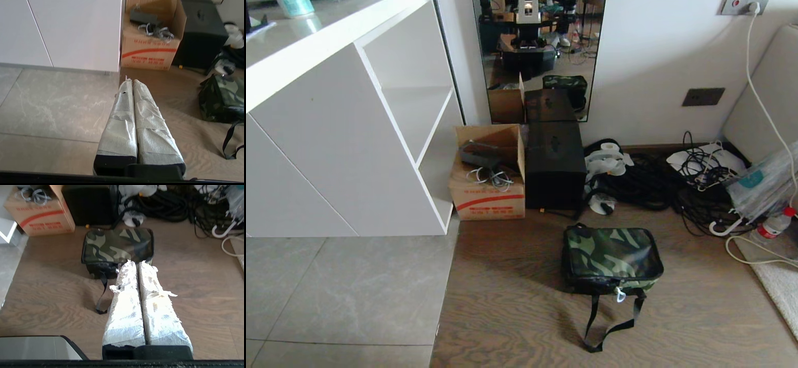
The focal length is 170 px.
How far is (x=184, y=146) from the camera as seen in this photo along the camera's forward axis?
757 mm

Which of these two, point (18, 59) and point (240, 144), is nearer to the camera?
point (240, 144)

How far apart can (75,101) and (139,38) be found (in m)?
0.474

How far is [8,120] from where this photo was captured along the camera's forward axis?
0.781 metres

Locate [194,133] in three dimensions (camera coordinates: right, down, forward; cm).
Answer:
(35.4, 20.5, 79.7)

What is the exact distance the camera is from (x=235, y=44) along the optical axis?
1.094 meters

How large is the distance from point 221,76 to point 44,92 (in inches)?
36.31

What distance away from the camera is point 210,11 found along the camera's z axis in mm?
1019

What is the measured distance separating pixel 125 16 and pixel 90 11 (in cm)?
42.7

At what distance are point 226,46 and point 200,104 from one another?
0.525m

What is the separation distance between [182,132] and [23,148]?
743mm

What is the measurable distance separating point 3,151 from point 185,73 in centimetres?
105.9

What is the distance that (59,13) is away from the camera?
62.3cm

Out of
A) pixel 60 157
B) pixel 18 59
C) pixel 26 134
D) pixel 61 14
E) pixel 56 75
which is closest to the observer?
pixel 61 14

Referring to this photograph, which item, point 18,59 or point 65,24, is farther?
point 18,59

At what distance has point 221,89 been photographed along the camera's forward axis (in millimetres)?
751

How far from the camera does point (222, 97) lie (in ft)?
2.377

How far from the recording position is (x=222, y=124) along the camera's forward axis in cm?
83.6

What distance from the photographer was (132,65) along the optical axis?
101.8 centimetres

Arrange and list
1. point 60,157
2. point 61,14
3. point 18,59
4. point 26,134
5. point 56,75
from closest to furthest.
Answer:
1. point 61,14
2. point 60,157
3. point 26,134
4. point 18,59
5. point 56,75

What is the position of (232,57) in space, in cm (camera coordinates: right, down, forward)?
(72.9, -22.5, 108.8)

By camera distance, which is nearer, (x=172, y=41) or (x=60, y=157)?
(x=60, y=157)

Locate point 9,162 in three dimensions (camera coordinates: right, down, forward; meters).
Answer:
(-0.474, 0.301, 0.666)
